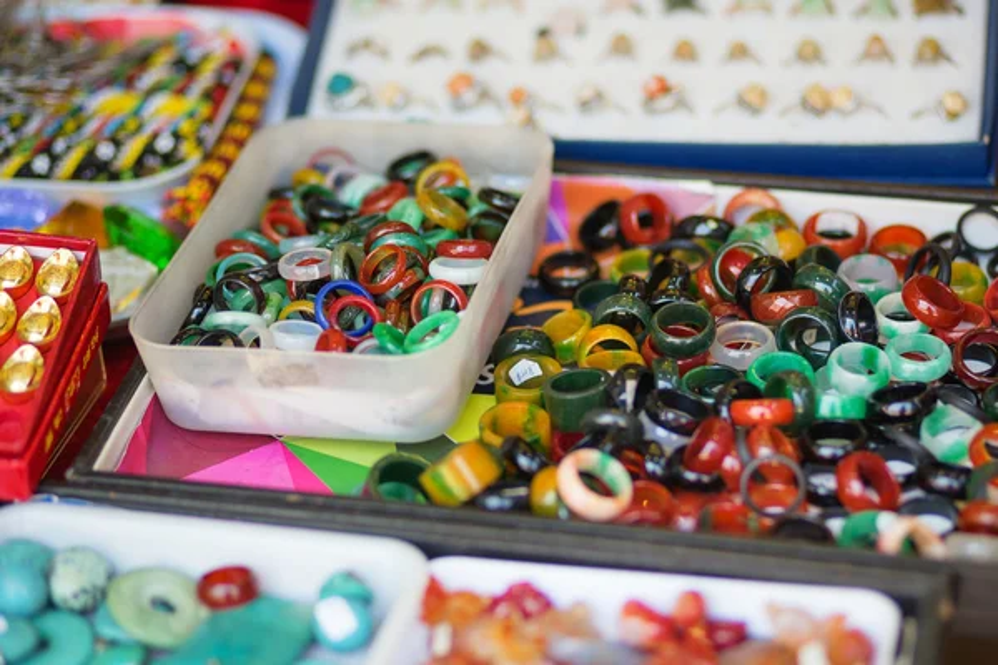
Which lies at a shorter distance from the camera: the red ring near (837, 243) or the pink ring near (587, 496)? Tell me briefly. -> Closer: the pink ring
How far away does the point at (498, 364) sit from the point where this was shot? Use inches. Answer in a sentence. -> Its depth is about 22.4 in.
please estimate depth for the plastic container near (343, 376)
Use inches. Tell me briefly. -> Estimated at 20.5 in.
Depth of the black ring near (900, 404) from the viewer? Use inches. Tell me briefly. -> Close to 20.7 in.
Can you tell how far the point at (223, 248) is from the camera? Use inches. Tell me briefly. -> Somewhere near 23.6 in.
Guess how far the point at (842, 54) is from the lens. Use inches. Tell me briefly. -> Estimated at 26.7 in.
What's the distance from my viewpoint to the point at (940, 68)? Use inches. Answer in a sentence. -> Its depth is about 26.2 in.
Give the 3D distance separating the red ring near (837, 243) and the pink ring near (587, 496). Use inches. Tell me briefly. -> About 7.0 in apart.
